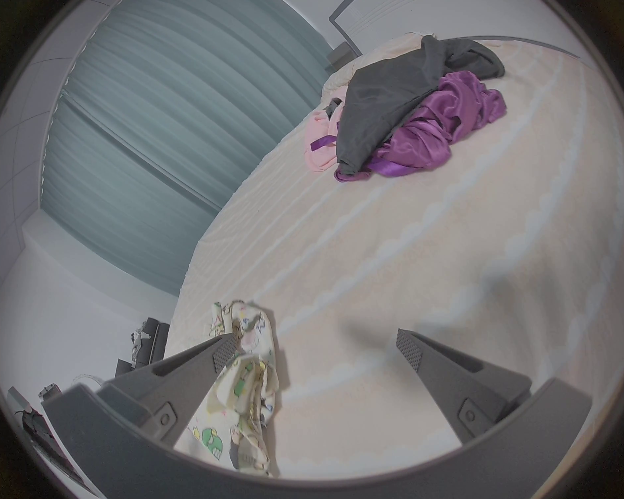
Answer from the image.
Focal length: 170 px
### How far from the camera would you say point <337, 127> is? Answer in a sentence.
Measured from the camera, point <337, 127> is 12.1 inches away.

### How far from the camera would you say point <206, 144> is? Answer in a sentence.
Measured from the camera, point <206, 144> is 44.4 inches away.

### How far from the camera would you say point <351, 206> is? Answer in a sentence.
Measured from the camera, point <351, 206> is 8.8 inches away.

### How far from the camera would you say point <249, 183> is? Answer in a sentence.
Measured from the camera, point <249, 183> is 35.1 inches away.

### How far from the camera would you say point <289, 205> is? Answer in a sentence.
Measured from the camera, point <289, 205> is 14.0 inches away.

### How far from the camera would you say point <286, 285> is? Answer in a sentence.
Measured from the camera, point <286, 285> is 9.2 inches away.

